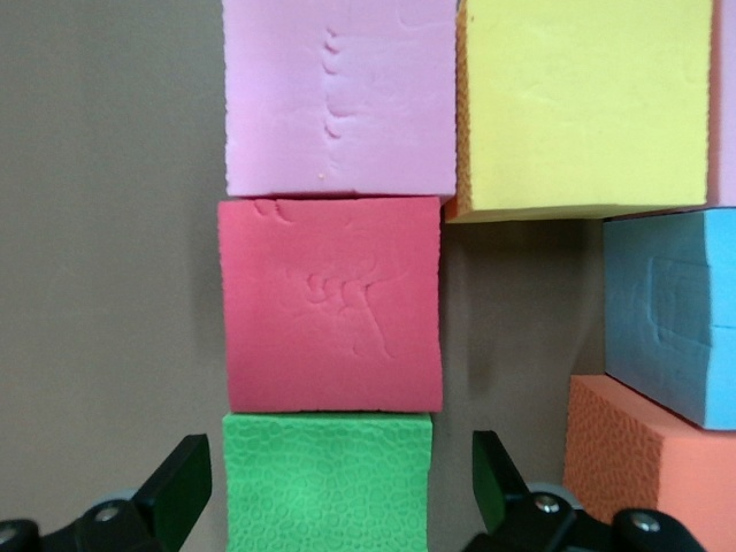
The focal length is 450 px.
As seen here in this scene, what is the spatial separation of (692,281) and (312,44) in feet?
0.407

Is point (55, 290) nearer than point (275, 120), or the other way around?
point (275, 120)

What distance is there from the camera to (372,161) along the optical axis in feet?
0.393

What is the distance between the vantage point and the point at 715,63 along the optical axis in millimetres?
115

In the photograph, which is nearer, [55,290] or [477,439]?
[477,439]

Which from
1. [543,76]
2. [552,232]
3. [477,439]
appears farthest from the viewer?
[552,232]

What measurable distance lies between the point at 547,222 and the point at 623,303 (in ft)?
0.134

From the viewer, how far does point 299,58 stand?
118 mm

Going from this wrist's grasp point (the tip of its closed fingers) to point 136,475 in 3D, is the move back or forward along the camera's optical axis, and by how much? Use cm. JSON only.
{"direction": "forward", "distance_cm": 2.8}

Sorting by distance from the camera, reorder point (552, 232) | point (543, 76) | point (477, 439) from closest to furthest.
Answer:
1. point (543, 76)
2. point (477, 439)
3. point (552, 232)

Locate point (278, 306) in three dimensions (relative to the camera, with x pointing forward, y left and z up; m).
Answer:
(0.123, 0.025, -0.008)

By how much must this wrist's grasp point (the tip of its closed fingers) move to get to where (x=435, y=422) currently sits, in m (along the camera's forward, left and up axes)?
(0.021, -0.038, -0.001)

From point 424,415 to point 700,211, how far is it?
0.094 meters

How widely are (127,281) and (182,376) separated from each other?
46mm

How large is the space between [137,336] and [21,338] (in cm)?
5.2

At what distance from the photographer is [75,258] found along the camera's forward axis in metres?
0.186

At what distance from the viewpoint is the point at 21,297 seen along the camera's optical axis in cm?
18.8

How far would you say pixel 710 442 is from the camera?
0.118 meters

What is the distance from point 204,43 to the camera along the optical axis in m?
0.178

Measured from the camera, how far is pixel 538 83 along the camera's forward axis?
4.56 inches

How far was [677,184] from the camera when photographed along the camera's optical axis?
0.116 metres

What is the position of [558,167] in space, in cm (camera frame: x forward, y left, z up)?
(11.7, -5.0, 2.9)

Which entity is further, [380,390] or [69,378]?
[69,378]

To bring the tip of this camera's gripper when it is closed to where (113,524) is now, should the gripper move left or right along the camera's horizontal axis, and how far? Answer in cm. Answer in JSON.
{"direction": "left", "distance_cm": 4.7}

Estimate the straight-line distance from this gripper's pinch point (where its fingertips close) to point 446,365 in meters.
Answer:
0.052

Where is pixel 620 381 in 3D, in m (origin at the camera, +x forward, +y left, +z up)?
(0.167, -0.095, -0.039)
